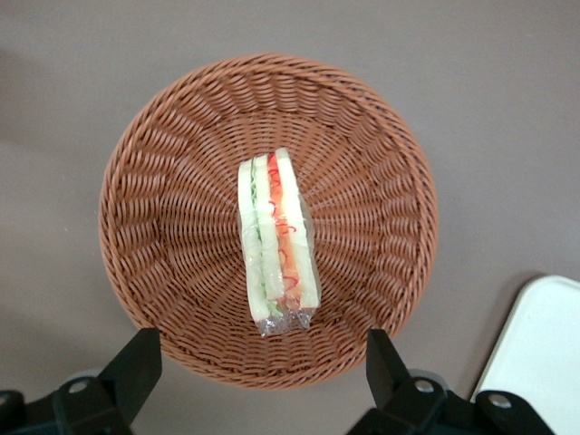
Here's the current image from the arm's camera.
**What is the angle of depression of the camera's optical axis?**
84 degrees.

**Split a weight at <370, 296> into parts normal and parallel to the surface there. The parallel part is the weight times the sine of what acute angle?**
61 degrees.

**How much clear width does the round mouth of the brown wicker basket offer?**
0.273 m.

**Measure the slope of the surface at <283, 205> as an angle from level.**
37 degrees.

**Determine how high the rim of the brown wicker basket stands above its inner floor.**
0.046 m.

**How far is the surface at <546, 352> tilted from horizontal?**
0 degrees.

